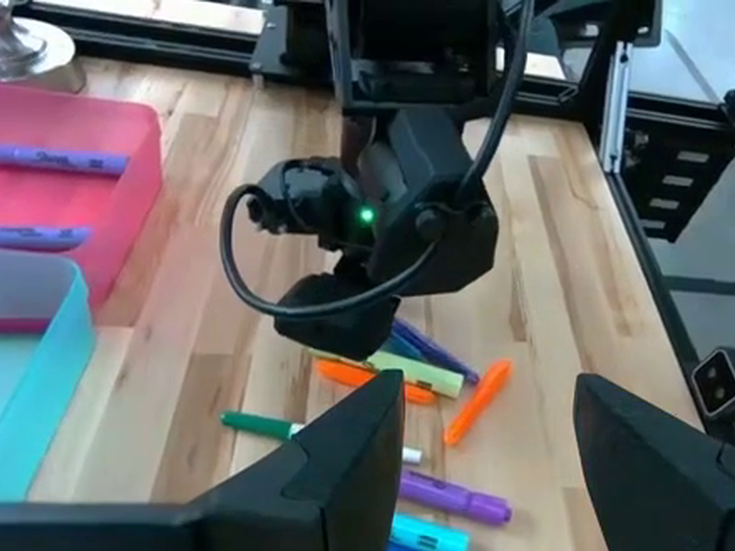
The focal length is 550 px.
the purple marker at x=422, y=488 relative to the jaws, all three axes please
0.029 meters to the left, 0.175 meters down, 0.193 meters forward
